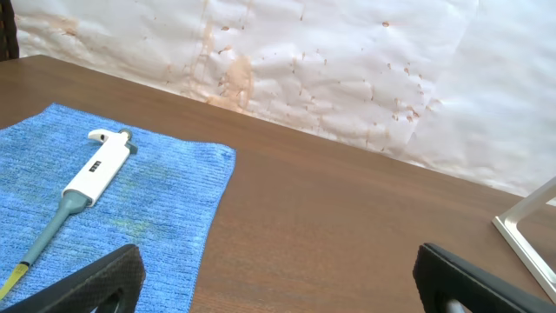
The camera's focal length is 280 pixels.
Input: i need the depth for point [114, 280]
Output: 85 millimeters.
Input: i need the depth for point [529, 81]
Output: 547 millimeters.
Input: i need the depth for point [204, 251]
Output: 294 millimeters.
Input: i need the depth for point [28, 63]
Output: 557 millimeters.
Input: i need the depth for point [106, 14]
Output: 567 millimeters.
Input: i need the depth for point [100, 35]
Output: 586 millimeters.
